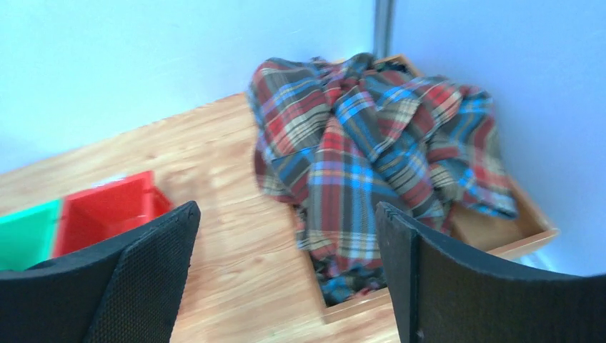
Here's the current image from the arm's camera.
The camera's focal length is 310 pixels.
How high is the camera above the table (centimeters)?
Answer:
38.0
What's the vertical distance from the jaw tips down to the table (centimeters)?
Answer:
24.8
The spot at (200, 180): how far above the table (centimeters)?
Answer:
0.0
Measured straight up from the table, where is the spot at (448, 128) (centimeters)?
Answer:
11.2
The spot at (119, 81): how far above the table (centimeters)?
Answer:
9.5
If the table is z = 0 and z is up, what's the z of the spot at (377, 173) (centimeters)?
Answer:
12.9
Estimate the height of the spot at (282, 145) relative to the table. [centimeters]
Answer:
14.3
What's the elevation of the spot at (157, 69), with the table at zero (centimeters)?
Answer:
9.5
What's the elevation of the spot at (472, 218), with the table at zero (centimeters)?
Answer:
4.0
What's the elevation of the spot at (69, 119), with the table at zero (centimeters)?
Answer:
5.9
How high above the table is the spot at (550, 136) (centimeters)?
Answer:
10.3
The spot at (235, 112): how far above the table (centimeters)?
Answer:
0.0
